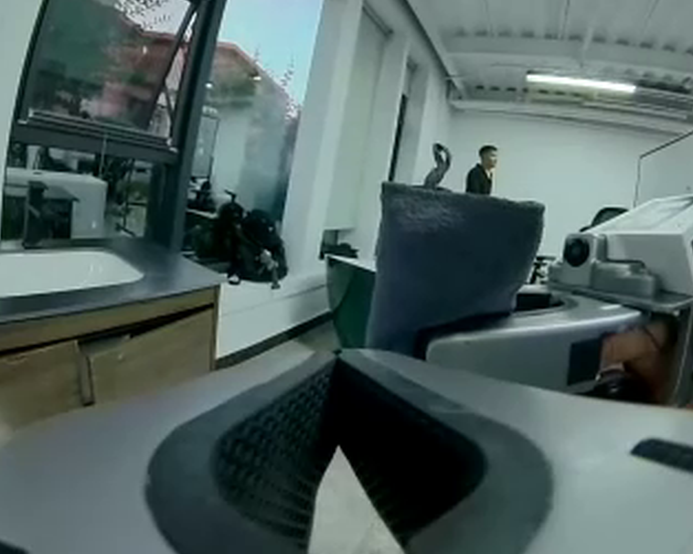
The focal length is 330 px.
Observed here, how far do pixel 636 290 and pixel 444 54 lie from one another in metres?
3.678

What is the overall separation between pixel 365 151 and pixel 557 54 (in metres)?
2.097

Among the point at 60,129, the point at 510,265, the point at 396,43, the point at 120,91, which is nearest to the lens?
the point at 510,265

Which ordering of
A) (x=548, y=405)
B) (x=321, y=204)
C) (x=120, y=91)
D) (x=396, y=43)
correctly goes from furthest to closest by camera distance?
(x=396, y=43) → (x=321, y=204) → (x=120, y=91) → (x=548, y=405)

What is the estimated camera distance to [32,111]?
69.3 centimetres

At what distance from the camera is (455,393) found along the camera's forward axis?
8.7 centimetres

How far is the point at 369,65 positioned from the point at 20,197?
2552 millimetres

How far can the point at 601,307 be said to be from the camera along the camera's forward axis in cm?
15.1

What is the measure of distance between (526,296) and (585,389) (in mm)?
69

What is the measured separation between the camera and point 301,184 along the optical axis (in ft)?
6.603

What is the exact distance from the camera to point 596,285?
0.172m

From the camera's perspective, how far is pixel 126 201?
111.0cm

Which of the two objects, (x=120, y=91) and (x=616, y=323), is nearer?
(x=616, y=323)

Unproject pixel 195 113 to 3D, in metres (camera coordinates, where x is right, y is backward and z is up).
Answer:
(-0.601, -1.126, 0.619)

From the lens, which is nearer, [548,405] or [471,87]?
[548,405]

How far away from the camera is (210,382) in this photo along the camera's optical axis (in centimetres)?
9.0

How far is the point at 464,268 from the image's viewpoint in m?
0.137

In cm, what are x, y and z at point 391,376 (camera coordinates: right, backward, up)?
(1.3, -9.8, -2.9)

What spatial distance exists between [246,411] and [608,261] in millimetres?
205

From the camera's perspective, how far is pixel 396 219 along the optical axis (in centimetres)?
13.4

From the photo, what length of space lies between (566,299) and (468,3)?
3.113m

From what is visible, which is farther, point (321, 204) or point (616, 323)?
point (321, 204)

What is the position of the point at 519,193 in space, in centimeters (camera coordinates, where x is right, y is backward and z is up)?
(212.9, -374.8, 94.0)
